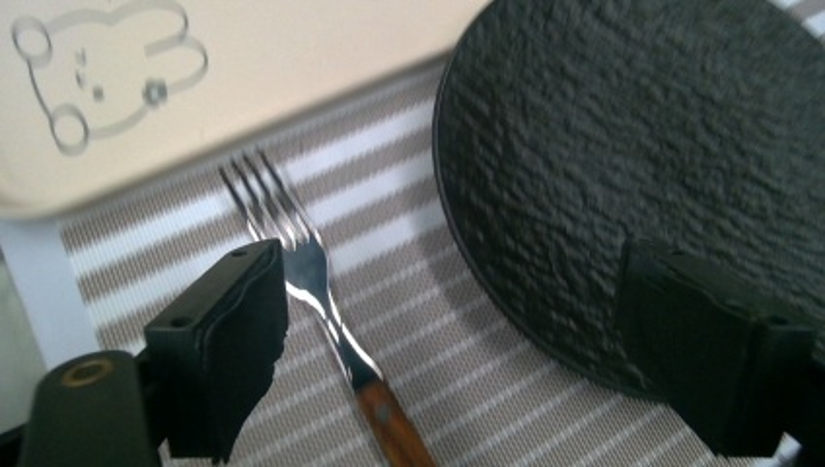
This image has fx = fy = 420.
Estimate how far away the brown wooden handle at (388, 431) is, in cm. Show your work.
Actual span ≈ 1.4 cm
Endpoints: (376, 438), (408, 420)
Span in the image = √((408 − 376)² + (438 − 420)²) = 37 px
Distance from the camera = focal length × actual span ÷ span in the image = 420 × 1.4 ÷ 37 = 15.9 cm
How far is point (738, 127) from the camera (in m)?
0.203
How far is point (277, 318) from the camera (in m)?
0.091
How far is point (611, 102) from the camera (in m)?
0.202
